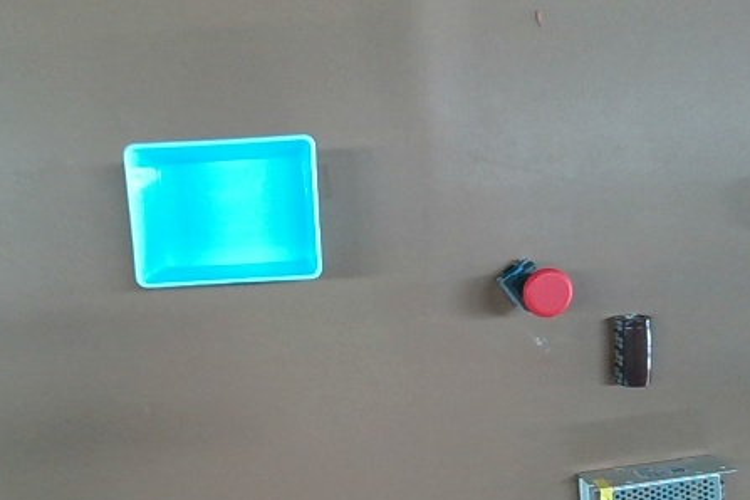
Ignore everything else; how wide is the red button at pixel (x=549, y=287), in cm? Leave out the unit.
4.0
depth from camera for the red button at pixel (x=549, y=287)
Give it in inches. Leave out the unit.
19.9
